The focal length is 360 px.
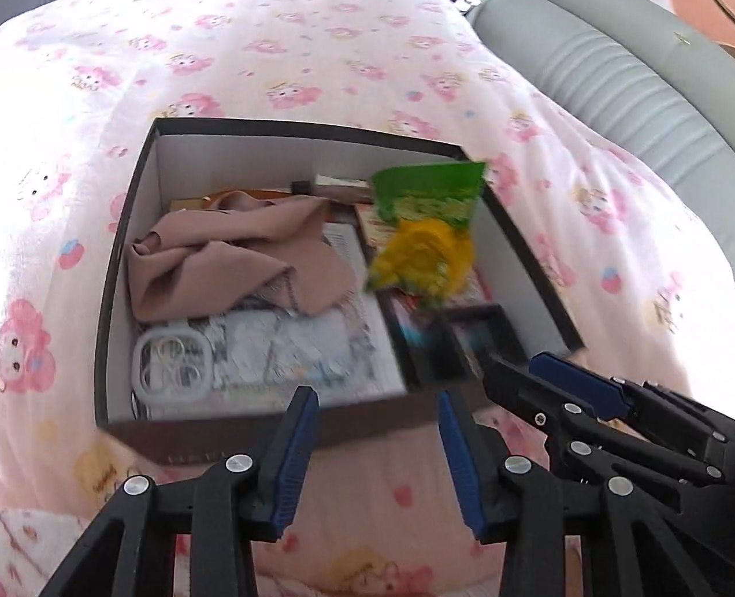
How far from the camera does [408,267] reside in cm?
28.2

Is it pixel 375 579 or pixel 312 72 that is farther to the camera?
pixel 312 72

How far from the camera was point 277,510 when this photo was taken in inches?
2.64

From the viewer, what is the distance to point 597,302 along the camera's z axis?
0.344 meters

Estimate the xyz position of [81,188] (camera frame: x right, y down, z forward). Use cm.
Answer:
(-29.1, -11.5, 26.2)

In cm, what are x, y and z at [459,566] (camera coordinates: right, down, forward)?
(6.8, 19.9, 20.4)

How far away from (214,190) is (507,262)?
0.262m

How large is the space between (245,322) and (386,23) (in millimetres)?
763

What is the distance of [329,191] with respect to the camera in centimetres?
29.9

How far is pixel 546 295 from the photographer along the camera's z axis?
0.262 m

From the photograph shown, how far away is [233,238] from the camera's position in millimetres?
228

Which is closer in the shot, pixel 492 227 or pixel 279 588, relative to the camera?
pixel 279 588

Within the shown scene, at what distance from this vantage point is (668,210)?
0.383 m

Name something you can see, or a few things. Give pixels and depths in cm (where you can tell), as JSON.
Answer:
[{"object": "bed", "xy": [320, 57], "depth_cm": 49.6}, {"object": "white ring case", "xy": [173, 366]}, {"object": "tan cloth", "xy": [239, 259], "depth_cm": 21.8}, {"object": "box", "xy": [130, 300], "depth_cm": 18.2}, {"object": "green-and-yellow bag", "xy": [427, 230], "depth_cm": 27.1}]

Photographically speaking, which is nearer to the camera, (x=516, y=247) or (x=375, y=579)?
(x=375, y=579)

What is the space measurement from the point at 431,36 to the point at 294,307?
742mm

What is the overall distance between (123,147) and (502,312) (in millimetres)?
424

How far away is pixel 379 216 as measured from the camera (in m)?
0.317
